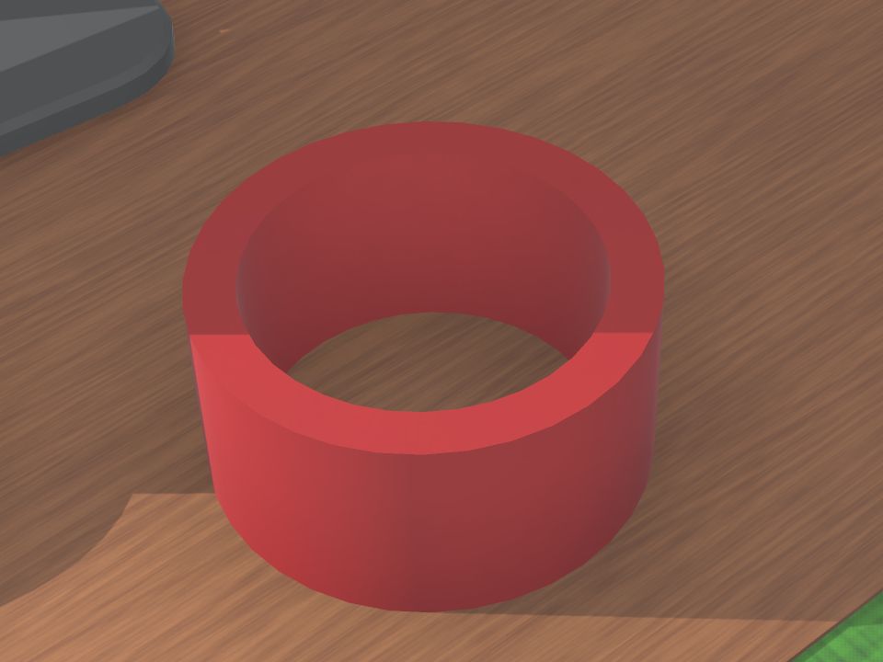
quick q: the spot at 270,534 under 30 in from the cam? Answer in JSON. Answer: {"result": true}
Which is farther away in this picture, the spot at 859,74 or the spot at 268,191? Answer in JSON. Answer: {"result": "spot at 859,74"}
Can you tell how far the spot at 578,196 is from the camera (inches)? Answer in JSON. Answer: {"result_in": 17.2}
Does the spot at 59,23 or the spot at 237,558 sit farther from the camera? Answer in JSON. Answer: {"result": "spot at 59,23"}
